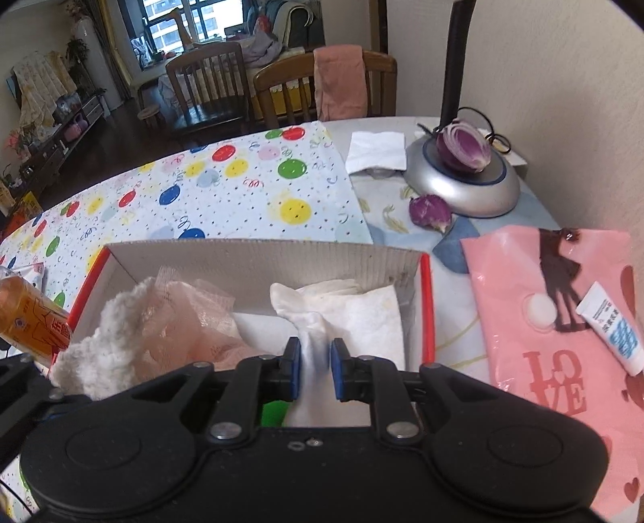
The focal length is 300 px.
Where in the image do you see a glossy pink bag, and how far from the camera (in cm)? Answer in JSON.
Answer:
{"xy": [564, 322], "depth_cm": 23.5}

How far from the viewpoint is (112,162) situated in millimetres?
2222

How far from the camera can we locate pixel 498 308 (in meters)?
0.26

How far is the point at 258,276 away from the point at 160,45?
16.975 ft

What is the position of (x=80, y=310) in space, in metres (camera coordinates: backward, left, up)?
(-0.200, 0.205, -0.032)

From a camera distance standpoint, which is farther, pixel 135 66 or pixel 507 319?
pixel 135 66

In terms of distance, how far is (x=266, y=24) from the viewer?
2086 mm

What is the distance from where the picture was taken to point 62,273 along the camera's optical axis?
1.240 ft

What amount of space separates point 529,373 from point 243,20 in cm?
488.9

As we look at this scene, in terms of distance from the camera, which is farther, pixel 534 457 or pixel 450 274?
pixel 450 274

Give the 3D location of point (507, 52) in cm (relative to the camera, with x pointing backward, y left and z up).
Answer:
(-33.0, -33.1, 38.3)

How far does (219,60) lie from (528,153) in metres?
1.64

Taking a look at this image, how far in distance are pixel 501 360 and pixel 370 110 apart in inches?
36.66

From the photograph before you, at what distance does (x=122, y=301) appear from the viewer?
132mm

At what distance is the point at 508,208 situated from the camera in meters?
0.34

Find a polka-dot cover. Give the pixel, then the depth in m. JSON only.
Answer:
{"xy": [226, 189], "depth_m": 0.422}

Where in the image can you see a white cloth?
(350,310)

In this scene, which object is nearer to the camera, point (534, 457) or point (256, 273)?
point (534, 457)

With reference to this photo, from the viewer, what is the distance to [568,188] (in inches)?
12.74

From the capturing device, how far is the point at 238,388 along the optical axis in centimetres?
7.2
